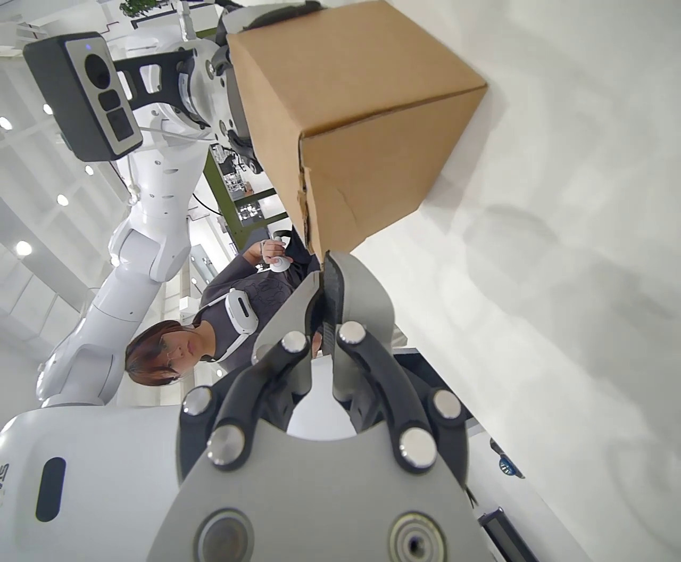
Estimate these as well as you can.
Need to know how much deeper point <117, 461> is than point <545, 270>. I need it in m. Number only. -> 0.188
Out of point <566, 270> and point <116, 443>, which one is the farther away? -> point <116, 443>
Estimate the distance that separates point <545, 270> and point <69, 444>. I need it in m. Number only. -> 0.518
